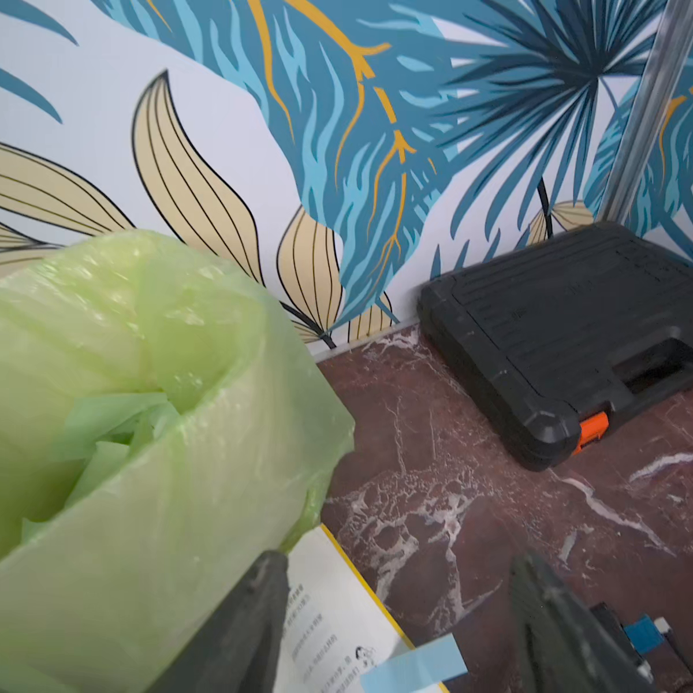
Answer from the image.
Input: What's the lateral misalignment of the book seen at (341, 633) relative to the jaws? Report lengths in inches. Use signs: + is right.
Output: -1.4
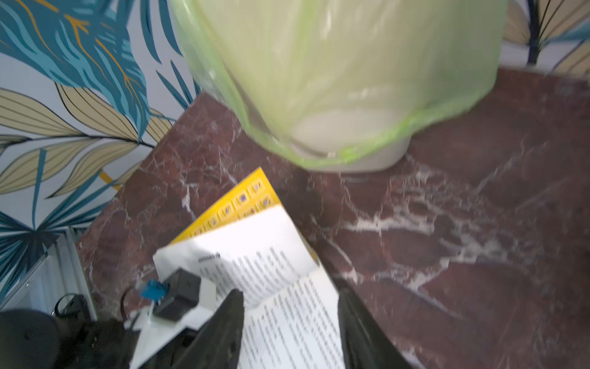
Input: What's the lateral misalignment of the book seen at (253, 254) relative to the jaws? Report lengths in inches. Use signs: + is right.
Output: -1.6
